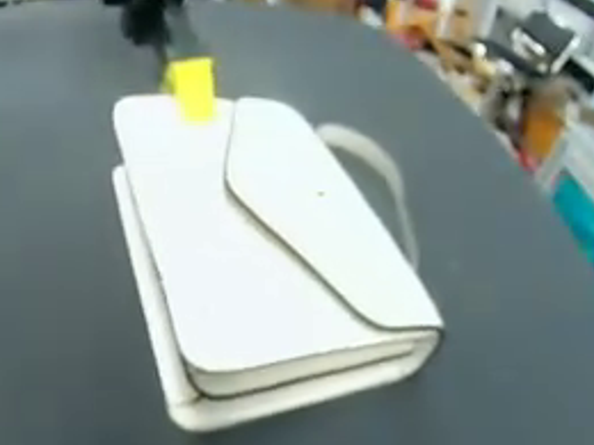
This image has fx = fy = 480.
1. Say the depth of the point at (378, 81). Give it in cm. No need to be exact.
about 58 centimeters
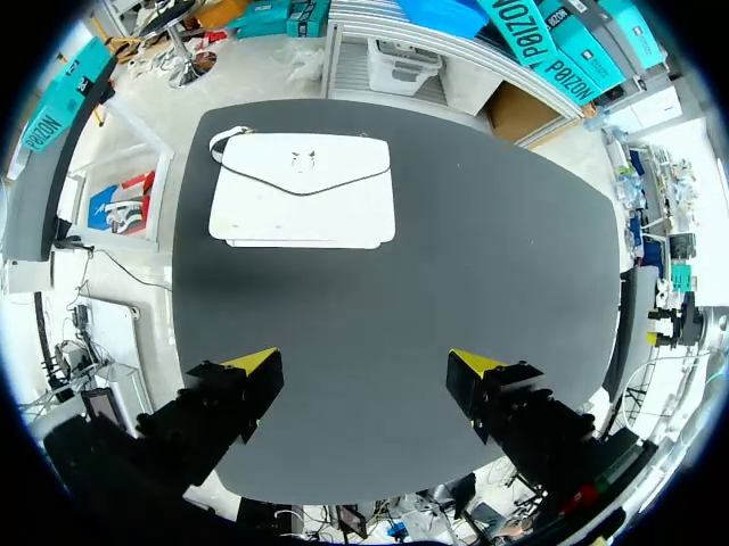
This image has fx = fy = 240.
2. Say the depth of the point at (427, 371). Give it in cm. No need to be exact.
about 32 centimeters
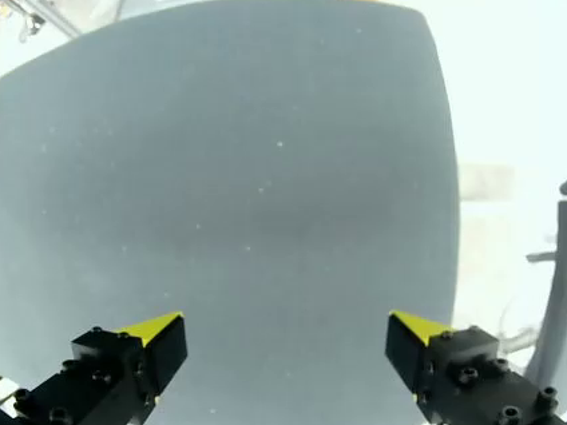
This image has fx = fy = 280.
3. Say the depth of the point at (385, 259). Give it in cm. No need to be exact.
about 33 centimeters
